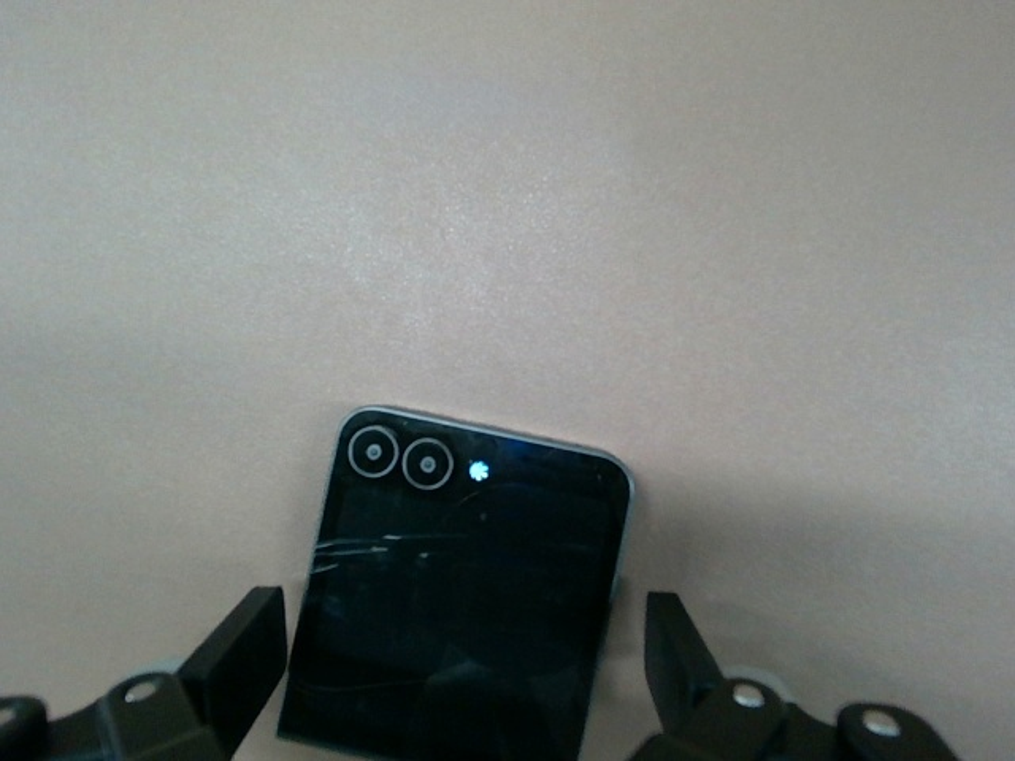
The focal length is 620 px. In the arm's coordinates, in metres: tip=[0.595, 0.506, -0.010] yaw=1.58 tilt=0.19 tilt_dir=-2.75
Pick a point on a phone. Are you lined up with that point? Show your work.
Phone: pixel (463, 579)
Going straight down, the gripper lands at: (471, 606)
Error right in the picture ≈ -0.001 m
Error up in the picture ≈ 0.011 m
Picture right, in the arm's axes = (cos(yaw), sin(yaw)) = (cos(1.58), sin(1.58)) = (-0.009, 1.000)
Picture up, in the arm's axes = (-sin(yaw), cos(yaw)) = (-1.000, -0.009)
Move = error right × picture right + error up × picture up = -0.001 × (-0.009, 1.000) + 0.011 × (-1.000, -0.009) = (-0.011, -0.001) m
Goal = tip + move = (0.595, 0.506) + (-0.011, -0.001) = (0.584, 0.505) m
Length of the move = √((-0.011)² + (-0.001)²) = 0.011 m
Lined up (within 0.02 m)? 0.011 < 0.02, so yes
